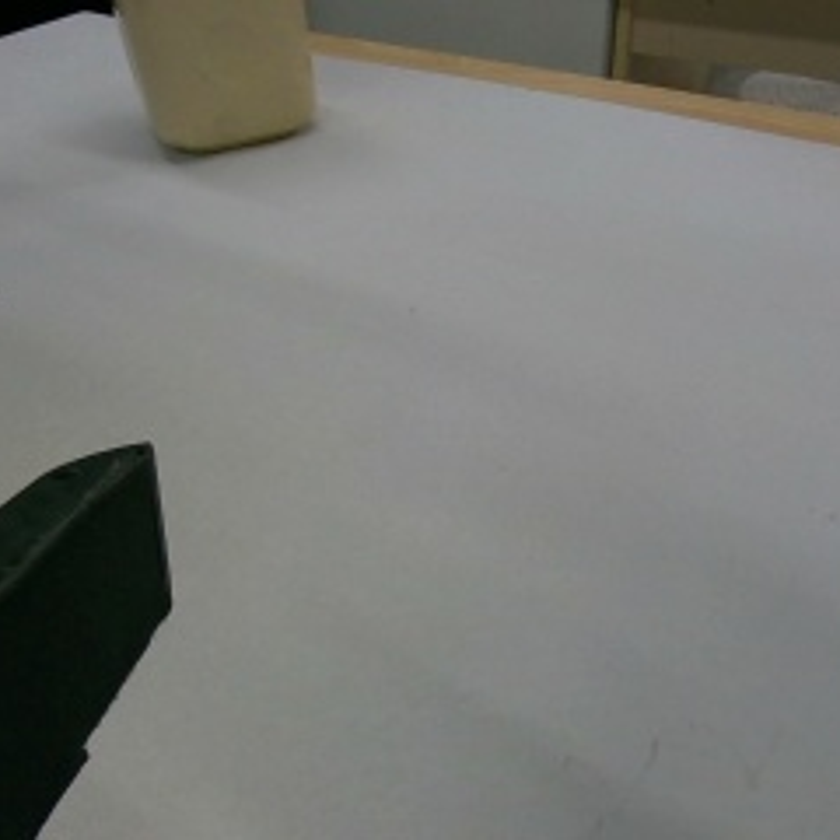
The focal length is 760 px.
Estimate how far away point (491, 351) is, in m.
0.25
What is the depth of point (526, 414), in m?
0.22
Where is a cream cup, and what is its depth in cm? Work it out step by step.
Pixel: (218, 68)
Endpoints: (138, 77), (313, 77)
Size in pixels = 313 − 138 = 175 px
Physical size ≈ 8.1 cm
Depth = focal length × physical size ÷ size in pixels = 760 × 8.1 ÷ 175 = 35.2 cm
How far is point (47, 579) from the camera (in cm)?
6.9
